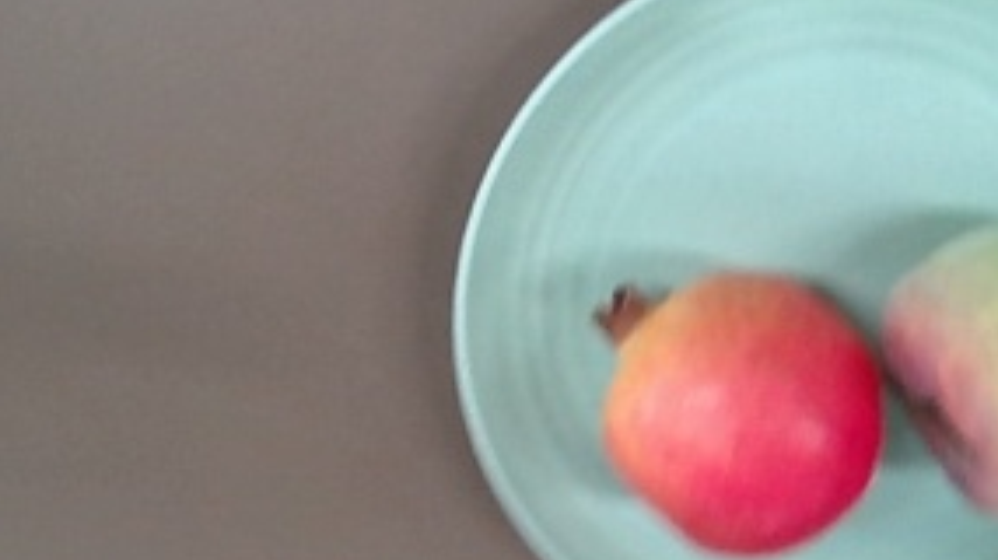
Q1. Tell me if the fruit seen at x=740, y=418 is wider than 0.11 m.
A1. no

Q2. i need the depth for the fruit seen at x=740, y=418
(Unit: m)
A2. 0.354 m

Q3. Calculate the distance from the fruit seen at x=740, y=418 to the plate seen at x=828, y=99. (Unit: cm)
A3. 9.9 cm

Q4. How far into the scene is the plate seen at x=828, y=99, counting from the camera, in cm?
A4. 38.8 cm

